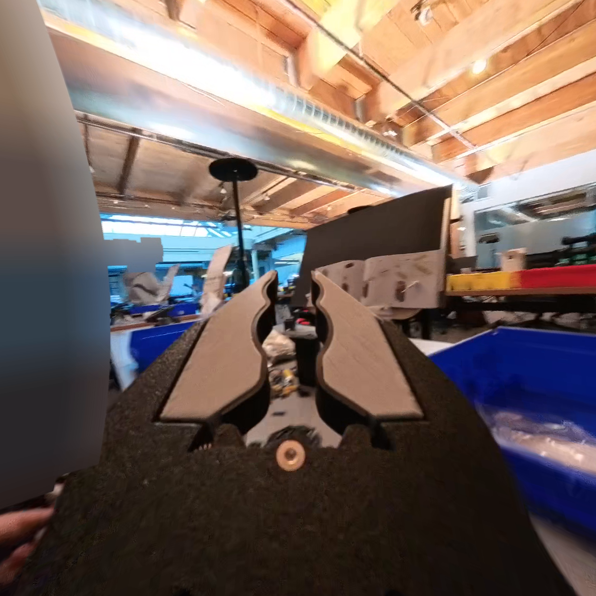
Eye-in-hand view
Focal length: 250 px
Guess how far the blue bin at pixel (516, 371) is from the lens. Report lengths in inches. Maybe 17.1 inches.
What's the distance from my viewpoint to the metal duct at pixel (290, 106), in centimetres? 245.2 centimetres from the camera.
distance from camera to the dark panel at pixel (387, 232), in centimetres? 62.8 centimetres.
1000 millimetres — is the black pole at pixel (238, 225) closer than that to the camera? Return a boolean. false
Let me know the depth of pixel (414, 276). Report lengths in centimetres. 54.5 centimetres.
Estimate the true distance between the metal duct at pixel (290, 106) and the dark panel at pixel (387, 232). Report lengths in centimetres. Best guess: 251.9 centimetres.
